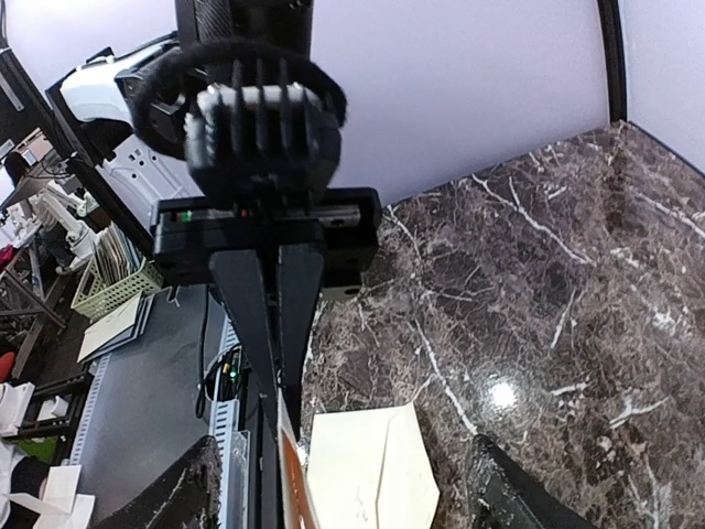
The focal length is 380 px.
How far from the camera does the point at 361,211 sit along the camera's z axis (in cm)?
16.3

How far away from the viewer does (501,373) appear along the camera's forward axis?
0.372m

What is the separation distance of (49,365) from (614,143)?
11.826 ft

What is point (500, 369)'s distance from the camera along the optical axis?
375 millimetres

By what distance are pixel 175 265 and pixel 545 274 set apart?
432mm

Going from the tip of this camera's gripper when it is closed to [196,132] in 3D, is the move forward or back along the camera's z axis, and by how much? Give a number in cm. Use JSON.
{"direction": "back", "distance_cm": 1.7}

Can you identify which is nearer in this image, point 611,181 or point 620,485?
point 620,485

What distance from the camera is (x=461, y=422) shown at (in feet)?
1.161

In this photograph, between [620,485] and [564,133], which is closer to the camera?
[620,485]

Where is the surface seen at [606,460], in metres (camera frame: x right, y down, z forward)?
(0.244, 0.180, 0.258)

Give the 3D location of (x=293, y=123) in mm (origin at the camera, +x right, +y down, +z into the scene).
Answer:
(-11, -31, 78)

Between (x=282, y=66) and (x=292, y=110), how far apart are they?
12 mm

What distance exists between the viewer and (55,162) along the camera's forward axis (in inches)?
27.72

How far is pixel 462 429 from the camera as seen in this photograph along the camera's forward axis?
34.9cm

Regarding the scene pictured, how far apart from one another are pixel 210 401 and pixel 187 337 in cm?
16.6

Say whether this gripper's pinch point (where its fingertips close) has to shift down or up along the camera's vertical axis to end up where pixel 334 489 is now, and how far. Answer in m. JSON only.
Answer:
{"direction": "down", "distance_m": 0.184}

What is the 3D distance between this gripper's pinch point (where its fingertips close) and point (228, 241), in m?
0.091

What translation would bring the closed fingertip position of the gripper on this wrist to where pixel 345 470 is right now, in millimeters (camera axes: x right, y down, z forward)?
(3, 166, 270)

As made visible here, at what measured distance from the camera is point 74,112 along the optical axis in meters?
0.323

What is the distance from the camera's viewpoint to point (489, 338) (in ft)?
1.337

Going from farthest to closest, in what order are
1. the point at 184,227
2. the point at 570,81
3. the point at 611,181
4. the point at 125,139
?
the point at 570,81 > the point at 611,181 > the point at 125,139 > the point at 184,227

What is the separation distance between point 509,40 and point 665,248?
1.350 ft

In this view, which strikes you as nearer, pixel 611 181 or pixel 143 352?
pixel 611 181

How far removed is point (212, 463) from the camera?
0.085 meters

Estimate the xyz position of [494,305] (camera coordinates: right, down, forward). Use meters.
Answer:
(0.185, 0.049, 0.434)

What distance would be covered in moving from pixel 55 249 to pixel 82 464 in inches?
124.43

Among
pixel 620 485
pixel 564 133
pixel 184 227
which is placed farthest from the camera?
pixel 564 133
